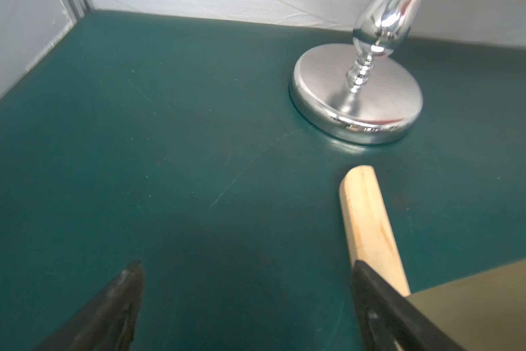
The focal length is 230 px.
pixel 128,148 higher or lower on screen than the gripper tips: Higher
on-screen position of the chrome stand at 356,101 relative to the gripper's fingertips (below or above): Above
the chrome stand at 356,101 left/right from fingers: Right by 4.5 in
